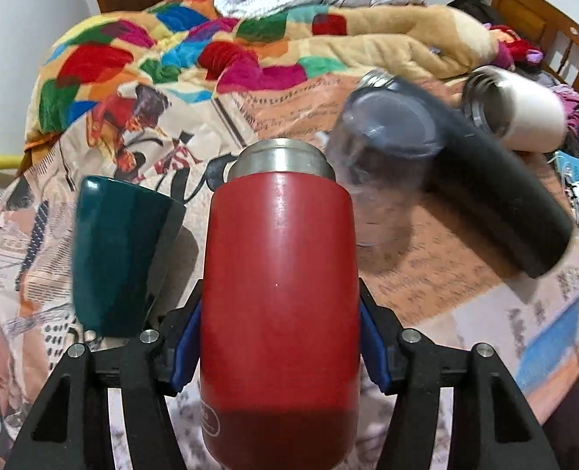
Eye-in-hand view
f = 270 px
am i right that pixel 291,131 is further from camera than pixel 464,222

yes

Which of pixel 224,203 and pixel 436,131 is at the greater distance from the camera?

pixel 436,131

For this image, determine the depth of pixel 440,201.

around 19.1 cm

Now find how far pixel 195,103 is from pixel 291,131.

around 16.4 cm

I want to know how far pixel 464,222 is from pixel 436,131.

around 10.4 cm

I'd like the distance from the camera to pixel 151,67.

around 42.9 cm

